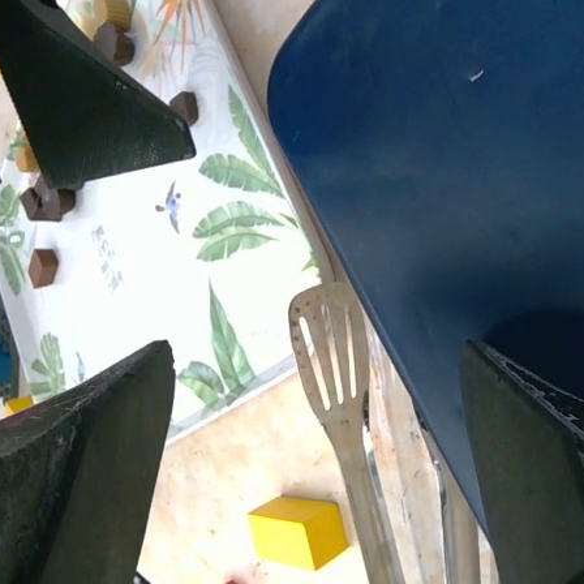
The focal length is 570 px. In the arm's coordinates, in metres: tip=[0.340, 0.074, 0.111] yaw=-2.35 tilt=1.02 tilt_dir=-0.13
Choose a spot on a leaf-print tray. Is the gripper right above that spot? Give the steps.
Leaf-print tray: at (180, 244)
Going straight down, the gripper lands at: (381, 336)
Gap right in the image ≈ -0.211 m
Gap up in the image ≈ 0.013 m
Image right, in the arm's axes = (cos(yaw), sin(yaw)) = (cos(-2.35), sin(-2.35)) = (-0.703, -0.711)
Image up, in the arm's axes = (-sin(yaw), cos(yaw)) = (0.711, -0.703)
Move = gap right * image right + gap up * image up = -0.211 * (-0.703, -0.711) + 0.013 * (0.711, -0.703) = (0.158, 0.141) m
Target = tip + move = (0.340, 0.074) + (0.158, 0.141) = (0.498, 0.215) m
Length of the move = sqrt(0.158^2 + 0.141^2) = 0.212 m
Lined up (within 0.02 m)? 0.212 >= 0.02, so no
